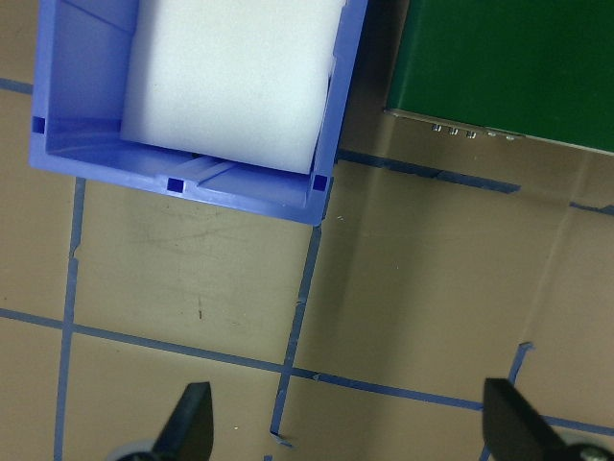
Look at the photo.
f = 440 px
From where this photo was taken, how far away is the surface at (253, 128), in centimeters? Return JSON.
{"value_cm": 39.2}
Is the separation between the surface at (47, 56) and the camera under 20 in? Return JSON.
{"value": true}
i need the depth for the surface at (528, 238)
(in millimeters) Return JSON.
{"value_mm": 441}
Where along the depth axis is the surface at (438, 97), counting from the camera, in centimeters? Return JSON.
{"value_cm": 34.5}
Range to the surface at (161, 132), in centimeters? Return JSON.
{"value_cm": 39.5}
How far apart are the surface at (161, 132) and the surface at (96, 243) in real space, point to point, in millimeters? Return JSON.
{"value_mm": 150}
